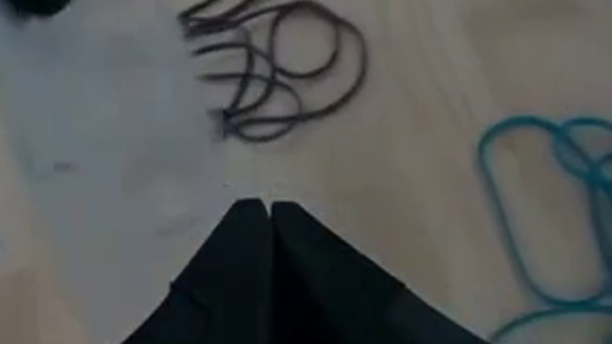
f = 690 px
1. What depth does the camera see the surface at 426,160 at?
I'd estimate 28.1cm.
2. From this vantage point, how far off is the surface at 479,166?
27.5cm, roughly.
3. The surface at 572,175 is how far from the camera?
26.6cm or so.
